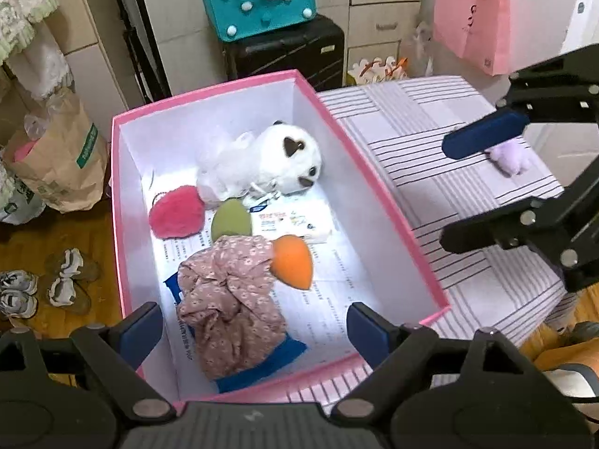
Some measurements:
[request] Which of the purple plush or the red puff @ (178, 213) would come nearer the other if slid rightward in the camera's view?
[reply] The red puff.
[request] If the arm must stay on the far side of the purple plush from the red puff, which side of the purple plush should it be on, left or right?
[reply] Right.
